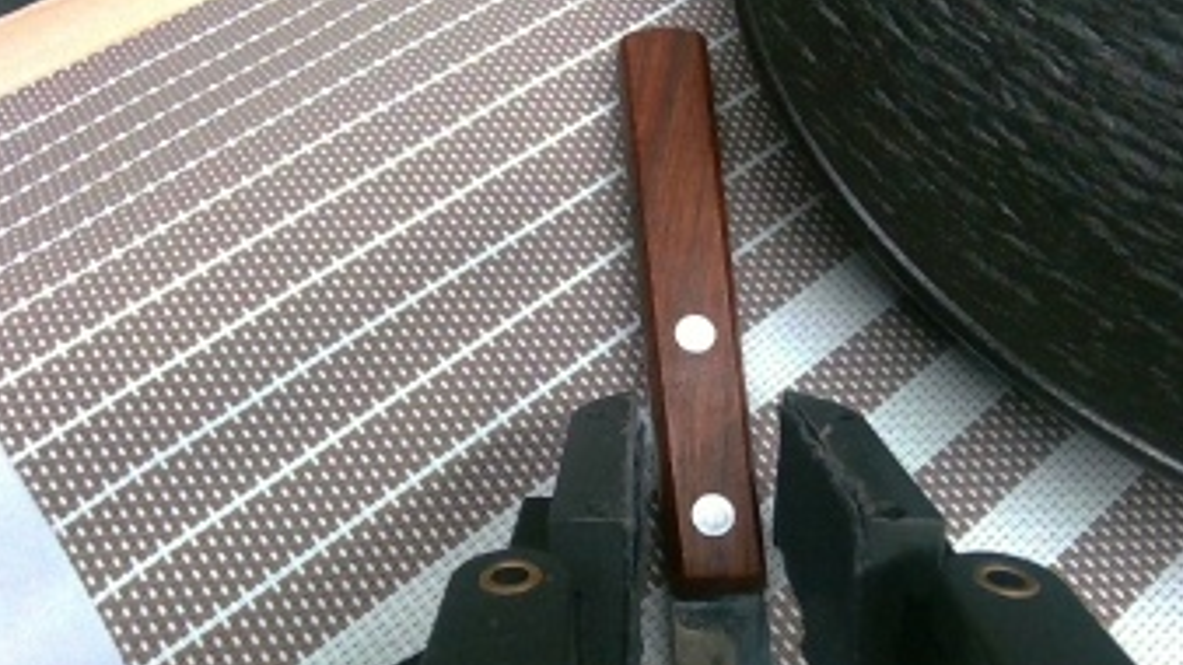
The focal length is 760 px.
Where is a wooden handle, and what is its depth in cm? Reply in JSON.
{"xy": [712, 530], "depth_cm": 8.9}
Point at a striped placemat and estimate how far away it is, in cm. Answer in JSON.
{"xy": [285, 246], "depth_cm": 12.6}
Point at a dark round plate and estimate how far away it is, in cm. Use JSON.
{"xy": [1100, 152], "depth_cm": 12.8}
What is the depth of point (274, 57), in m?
0.143
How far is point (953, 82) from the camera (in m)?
0.129
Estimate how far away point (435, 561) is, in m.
0.109
